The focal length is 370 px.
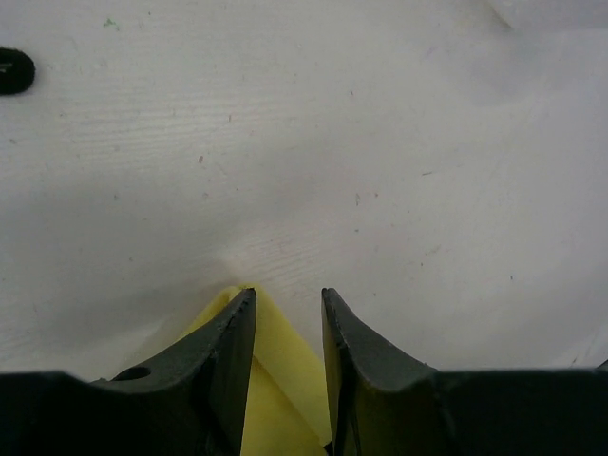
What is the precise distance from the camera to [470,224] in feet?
0.967

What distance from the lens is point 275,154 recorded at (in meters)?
0.210

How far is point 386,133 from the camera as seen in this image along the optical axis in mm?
244

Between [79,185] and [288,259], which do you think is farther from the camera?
[288,259]

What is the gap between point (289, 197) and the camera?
217 mm

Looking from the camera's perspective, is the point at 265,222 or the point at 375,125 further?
the point at 375,125

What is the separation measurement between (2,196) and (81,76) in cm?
6.1

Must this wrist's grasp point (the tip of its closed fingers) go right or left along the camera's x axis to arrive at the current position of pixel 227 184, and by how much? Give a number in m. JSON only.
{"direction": "left", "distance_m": 0.036}

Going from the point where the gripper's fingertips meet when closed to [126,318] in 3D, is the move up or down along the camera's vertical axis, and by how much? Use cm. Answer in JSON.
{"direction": "down", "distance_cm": 1.9}

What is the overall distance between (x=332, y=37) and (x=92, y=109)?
0.136 m

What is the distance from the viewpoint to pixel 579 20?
0.780 feet

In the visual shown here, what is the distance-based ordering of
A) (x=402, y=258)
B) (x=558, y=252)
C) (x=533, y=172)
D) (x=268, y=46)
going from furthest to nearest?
1. (x=558, y=252)
2. (x=533, y=172)
3. (x=402, y=258)
4. (x=268, y=46)

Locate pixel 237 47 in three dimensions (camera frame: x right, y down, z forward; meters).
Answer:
(-0.038, -0.096, 0.192)

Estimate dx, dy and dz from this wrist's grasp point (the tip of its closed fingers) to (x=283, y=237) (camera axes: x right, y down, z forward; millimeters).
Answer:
(-8, -20, 71)

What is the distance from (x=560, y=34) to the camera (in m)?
0.318

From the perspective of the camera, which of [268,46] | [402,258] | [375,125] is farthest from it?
[402,258]

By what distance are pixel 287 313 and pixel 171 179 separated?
0.103m

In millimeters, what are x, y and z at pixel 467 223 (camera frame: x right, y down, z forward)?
(125, -6, 293)

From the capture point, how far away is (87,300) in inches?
6.87

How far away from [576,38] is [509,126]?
11.9 centimetres

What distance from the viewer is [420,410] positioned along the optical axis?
0.036 meters

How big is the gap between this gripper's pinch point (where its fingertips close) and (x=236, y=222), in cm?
7.1

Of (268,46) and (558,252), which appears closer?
(268,46)

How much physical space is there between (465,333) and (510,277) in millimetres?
69

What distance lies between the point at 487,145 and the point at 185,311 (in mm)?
254

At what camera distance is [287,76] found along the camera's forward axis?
0.679 feet

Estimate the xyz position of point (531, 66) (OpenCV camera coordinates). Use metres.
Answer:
(0.185, -0.138, 0.306)
